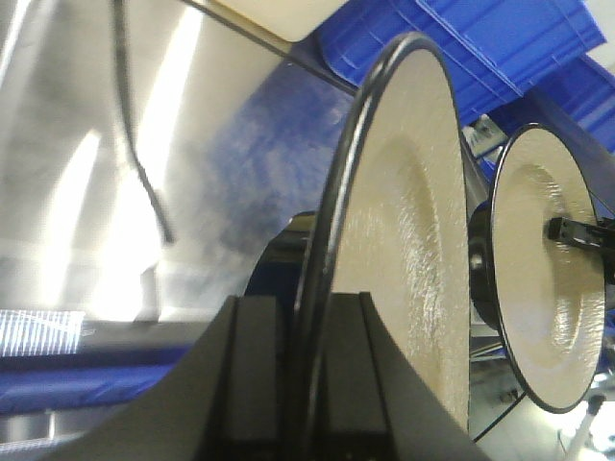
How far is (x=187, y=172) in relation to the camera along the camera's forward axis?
0.435m

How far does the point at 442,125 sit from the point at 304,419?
15.0 centimetres

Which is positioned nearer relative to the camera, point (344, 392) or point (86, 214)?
point (344, 392)

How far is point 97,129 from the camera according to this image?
387 millimetres

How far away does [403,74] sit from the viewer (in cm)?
13.9

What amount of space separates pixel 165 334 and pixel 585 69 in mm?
1085

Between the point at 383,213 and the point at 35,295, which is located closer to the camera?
the point at 383,213

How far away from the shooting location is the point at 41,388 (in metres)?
0.260

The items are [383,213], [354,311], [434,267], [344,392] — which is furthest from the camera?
[434,267]

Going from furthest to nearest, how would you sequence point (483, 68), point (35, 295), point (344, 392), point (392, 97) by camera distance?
1. point (483, 68)
2. point (35, 295)
3. point (392, 97)
4. point (344, 392)

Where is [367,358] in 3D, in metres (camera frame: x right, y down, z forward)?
(0.013, 0.027, 0.087)

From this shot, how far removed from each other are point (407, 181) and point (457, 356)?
101mm

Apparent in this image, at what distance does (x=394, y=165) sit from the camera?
0.583 ft

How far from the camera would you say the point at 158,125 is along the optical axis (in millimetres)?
437

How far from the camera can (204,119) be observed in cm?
48.7

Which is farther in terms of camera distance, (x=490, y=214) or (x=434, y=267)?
(x=490, y=214)

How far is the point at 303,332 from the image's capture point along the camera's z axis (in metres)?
0.089

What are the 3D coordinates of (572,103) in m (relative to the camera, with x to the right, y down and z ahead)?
(0.616, -0.241, 1.063)

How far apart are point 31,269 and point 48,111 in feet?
0.432

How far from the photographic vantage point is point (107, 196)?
0.362 metres

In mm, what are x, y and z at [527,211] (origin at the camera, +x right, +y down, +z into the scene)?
(198, 1, 408)

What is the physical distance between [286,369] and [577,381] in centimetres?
41.1

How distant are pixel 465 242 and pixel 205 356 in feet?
0.580
